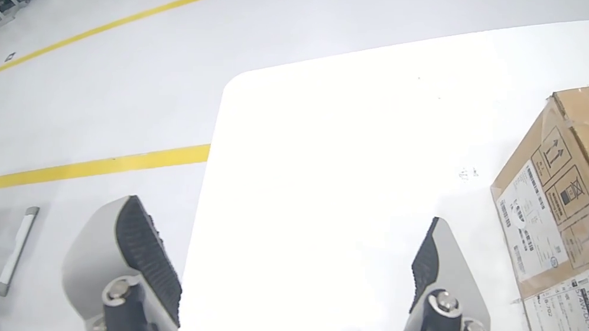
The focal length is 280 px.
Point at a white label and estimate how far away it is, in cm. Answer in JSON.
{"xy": [578, 323], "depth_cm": 21.1}
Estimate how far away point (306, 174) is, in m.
0.440
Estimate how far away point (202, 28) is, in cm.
181.0
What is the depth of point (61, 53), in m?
2.229
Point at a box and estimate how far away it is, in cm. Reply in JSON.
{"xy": [586, 193], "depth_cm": 19.3}
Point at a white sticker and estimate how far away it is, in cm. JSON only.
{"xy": [533, 239], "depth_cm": 26.9}
